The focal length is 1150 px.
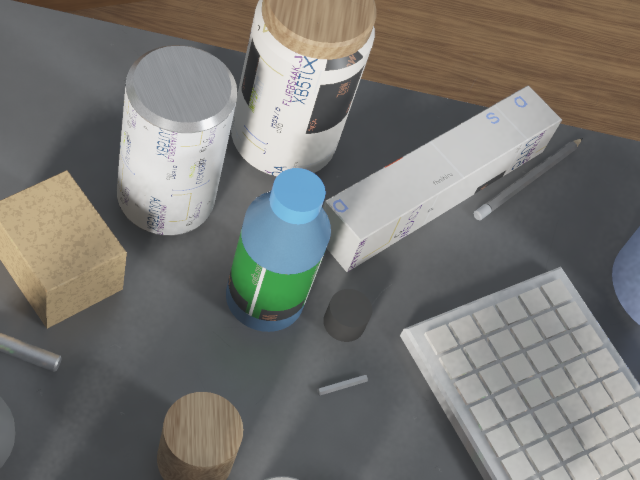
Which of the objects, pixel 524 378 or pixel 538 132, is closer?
pixel 524 378

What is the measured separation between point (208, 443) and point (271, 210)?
0.136 m

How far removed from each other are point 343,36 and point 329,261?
16.1 centimetres

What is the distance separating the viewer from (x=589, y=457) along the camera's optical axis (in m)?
0.722

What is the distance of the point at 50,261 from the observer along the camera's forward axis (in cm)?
68.3

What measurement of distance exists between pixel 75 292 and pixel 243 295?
0.102m

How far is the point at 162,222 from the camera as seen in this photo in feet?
2.444

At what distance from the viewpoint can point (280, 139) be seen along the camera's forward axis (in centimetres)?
76.4

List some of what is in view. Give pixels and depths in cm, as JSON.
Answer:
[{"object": "cap", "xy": [347, 315], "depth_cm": 73.4}]

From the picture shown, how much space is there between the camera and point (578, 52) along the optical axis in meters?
2.223

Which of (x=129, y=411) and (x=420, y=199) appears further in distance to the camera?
(x=420, y=199)

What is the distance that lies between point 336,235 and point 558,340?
16.3 cm

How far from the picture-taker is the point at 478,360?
2.427 ft

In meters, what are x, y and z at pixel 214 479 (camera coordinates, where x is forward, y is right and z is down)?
(0.658, -0.061, 0.138)

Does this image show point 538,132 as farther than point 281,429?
Yes

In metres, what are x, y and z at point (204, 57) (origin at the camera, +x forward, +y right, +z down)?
(0.691, -0.070, -0.110)

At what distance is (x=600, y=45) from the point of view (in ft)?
7.367

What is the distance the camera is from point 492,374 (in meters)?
0.736
